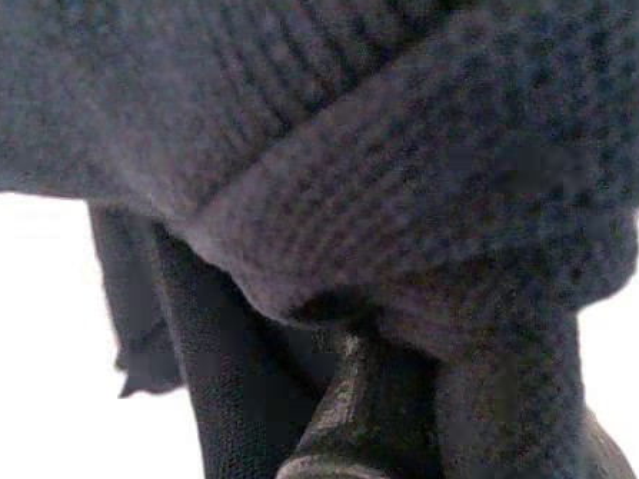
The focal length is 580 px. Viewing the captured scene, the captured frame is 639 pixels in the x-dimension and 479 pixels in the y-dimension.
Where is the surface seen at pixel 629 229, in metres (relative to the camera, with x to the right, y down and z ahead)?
(0.029, -0.001, 0.053)

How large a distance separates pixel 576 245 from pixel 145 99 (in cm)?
4.4

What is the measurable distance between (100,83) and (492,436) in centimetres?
5.3

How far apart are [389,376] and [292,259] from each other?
0.68 inches

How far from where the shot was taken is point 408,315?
0.189 feet

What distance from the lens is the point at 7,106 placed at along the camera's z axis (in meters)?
0.073

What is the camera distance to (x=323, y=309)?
0.206 ft

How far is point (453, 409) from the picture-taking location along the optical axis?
0.184 ft

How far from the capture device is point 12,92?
0.070m

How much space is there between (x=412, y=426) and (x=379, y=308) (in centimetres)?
1.3

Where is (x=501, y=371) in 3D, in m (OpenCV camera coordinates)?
(0.017, 0.012, 0.053)

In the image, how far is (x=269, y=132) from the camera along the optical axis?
5.5 centimetres

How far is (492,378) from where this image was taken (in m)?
0.053

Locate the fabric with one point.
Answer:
(420, 160)

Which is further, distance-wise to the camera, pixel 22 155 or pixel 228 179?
pixel 22 155

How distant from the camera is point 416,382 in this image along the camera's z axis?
6.2 centimetres

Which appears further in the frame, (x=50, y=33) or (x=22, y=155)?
(x=22, y=155)
